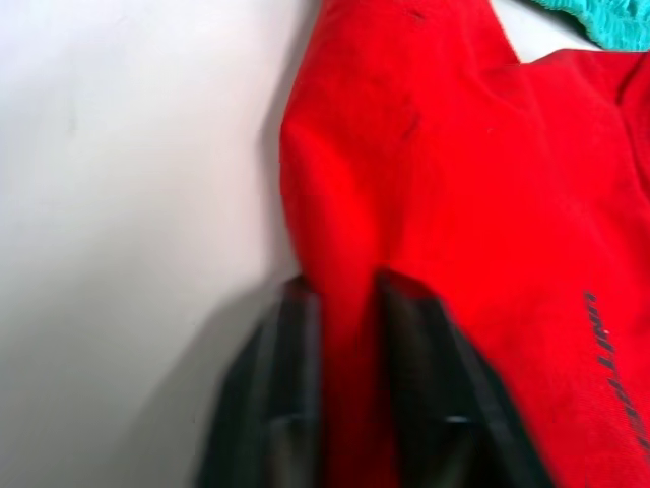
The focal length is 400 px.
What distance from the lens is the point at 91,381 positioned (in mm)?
79

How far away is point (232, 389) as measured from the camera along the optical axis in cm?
6.4

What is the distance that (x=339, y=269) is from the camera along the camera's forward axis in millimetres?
92

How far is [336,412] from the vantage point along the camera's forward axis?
0.080 metres

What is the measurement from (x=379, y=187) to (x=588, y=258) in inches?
3.38

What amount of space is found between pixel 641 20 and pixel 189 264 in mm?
355

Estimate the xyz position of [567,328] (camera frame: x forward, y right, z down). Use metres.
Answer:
(0.115, 0.071, 0.026)

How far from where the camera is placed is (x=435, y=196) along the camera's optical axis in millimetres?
113

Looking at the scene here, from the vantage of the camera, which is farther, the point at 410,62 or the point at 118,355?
the point at 410,62

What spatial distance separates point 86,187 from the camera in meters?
0.095

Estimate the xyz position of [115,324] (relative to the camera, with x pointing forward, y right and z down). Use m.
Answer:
(0.085, -0.045, 0.018)

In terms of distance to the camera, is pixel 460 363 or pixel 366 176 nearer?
pixel 460 363

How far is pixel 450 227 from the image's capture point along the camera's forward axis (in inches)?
4.48

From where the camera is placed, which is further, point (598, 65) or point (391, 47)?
point (598, 65)

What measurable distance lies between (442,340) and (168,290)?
6.1cm

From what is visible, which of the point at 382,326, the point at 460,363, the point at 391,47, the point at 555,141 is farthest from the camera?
the point at 555,141

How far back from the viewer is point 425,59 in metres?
0.127

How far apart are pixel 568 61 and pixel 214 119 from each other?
173mm

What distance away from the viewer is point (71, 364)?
7.9 cm

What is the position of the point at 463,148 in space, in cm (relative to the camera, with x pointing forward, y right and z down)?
(12.5, 4.4, -2.9)

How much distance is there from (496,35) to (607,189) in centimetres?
8.1

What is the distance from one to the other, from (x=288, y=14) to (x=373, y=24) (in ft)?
0.142

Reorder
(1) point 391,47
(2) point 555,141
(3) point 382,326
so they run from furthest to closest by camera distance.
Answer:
(2) point 555,141 > (1) point 391,47 > (3) point 382,326
